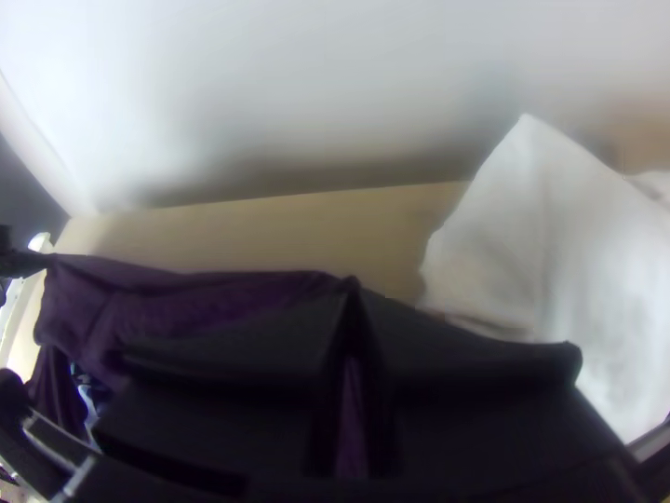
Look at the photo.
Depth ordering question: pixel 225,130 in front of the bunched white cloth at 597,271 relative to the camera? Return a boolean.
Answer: false
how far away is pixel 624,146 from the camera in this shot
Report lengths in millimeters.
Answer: about 362 millimeters
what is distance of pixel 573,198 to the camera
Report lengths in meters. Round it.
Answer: about 0.15 meters
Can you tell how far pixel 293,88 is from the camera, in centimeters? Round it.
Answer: about 45 centimeters
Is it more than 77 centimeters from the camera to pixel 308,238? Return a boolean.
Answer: false
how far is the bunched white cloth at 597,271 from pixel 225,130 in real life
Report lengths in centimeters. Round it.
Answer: about 61 centimeters
